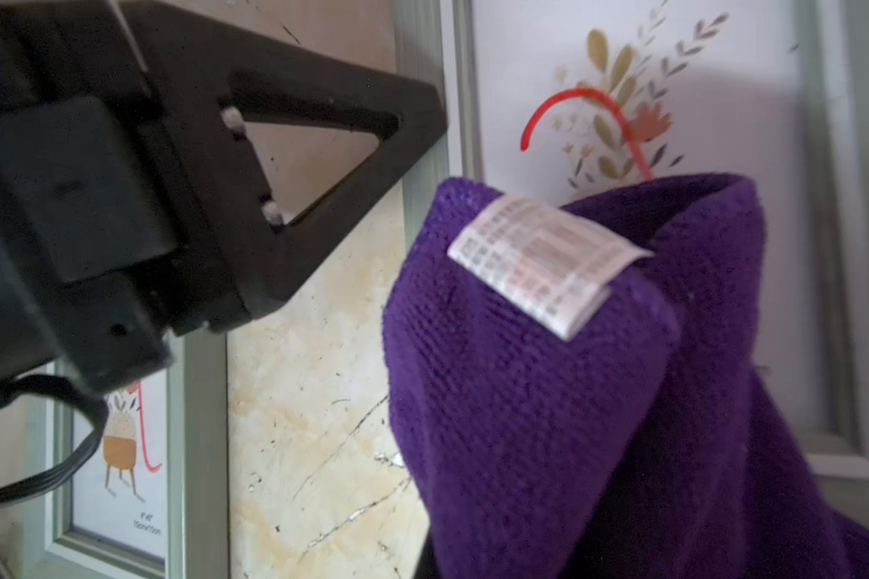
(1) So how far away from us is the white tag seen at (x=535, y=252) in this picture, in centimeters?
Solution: Roughly 7.1 centimeters.
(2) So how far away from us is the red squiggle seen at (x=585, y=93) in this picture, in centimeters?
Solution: Roughly 14.3 centimeters.
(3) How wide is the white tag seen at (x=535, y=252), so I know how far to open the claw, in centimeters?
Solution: Probably around 2.7 centimeters.
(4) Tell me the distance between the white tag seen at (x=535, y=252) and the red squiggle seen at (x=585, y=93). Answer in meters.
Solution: That's roughly 0.093 meters.
